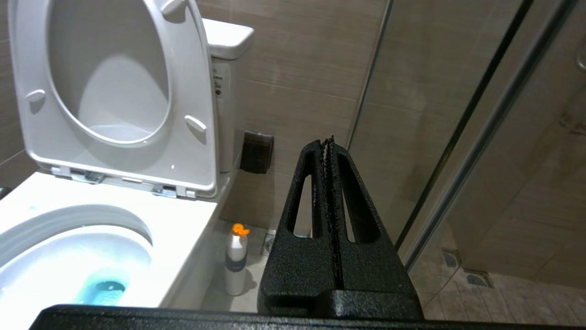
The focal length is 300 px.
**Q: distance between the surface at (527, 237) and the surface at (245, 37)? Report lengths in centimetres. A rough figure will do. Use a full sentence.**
In the real scene, the surface at (527, 237) and the surface at (245, 37) are separated by 113 cm, point to point.

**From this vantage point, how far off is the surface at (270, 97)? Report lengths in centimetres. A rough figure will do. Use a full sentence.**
Relative to the camera, the surface at (270, 97) sits at a depth of 84 cm.

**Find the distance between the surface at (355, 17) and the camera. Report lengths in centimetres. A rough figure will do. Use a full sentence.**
The estimated depth of the surface at (355, 17) from the camera is 71 cm.

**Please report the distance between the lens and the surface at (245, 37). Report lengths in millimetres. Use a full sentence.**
The surface at (245, 37) sits 592 mm from the camera.

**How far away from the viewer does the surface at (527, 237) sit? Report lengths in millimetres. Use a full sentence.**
Relative to the camera, the surface at (527, 237) sits at a depth of 1024 mm.

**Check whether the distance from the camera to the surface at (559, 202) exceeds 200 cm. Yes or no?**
no

